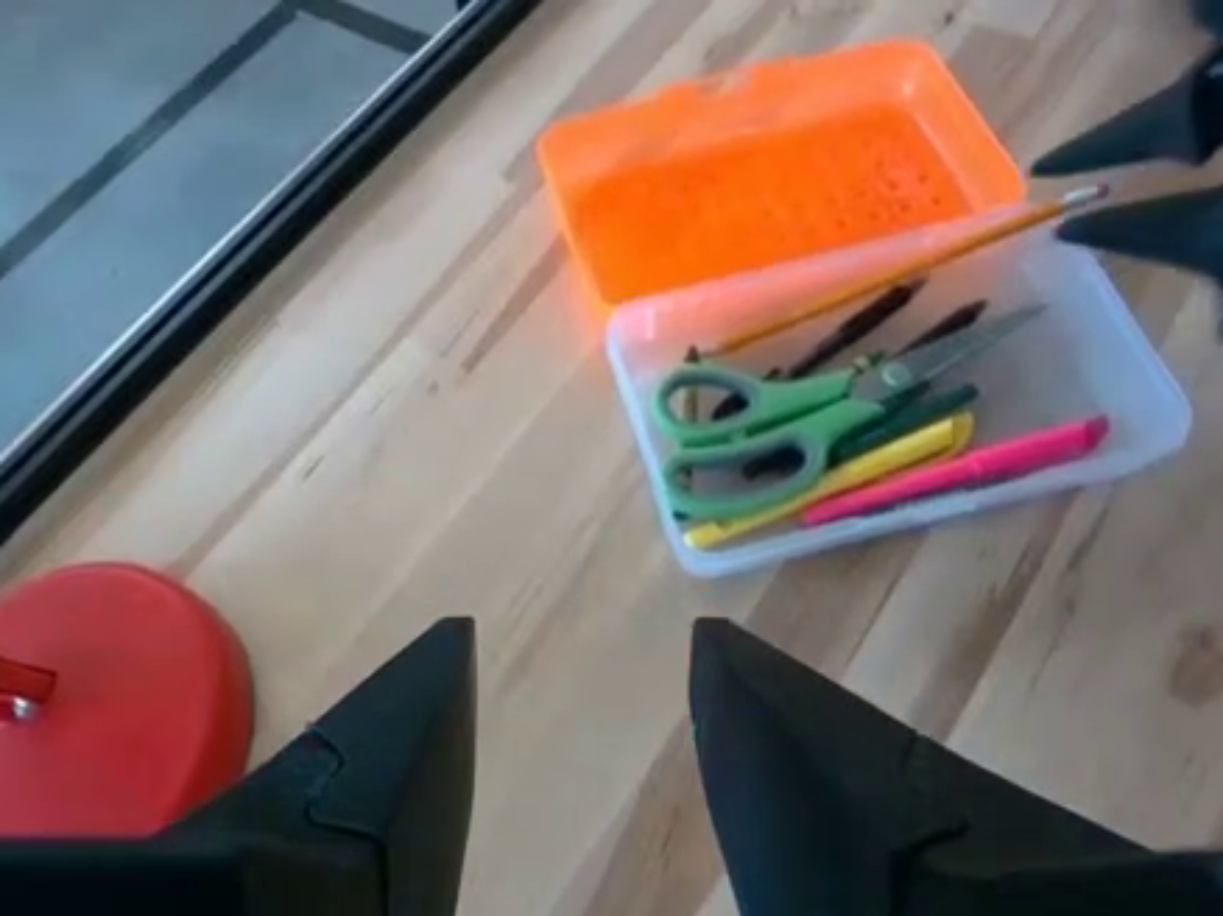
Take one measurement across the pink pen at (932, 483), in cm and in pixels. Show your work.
Real span ≈ 13.5 cm
Edge pixels: (804, 524), (1106, 430)
Span in pixels = √((1106 − 804)² + (524 − 430)²) = 316 px
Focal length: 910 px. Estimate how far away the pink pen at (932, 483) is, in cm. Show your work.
Distance from the camera = focal length × real span ÷ span in pixels = 910 × 13.5 ÷ 316 = 38.9 cm
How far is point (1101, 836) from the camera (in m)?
0.06
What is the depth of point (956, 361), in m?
0.41
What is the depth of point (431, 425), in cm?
44.9
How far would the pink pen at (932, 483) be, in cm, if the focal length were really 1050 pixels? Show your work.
Distance from the camera = focal length × real span ÷ span in pixels = 1050 × 13.5 ÷ 316 = 44.9 cm
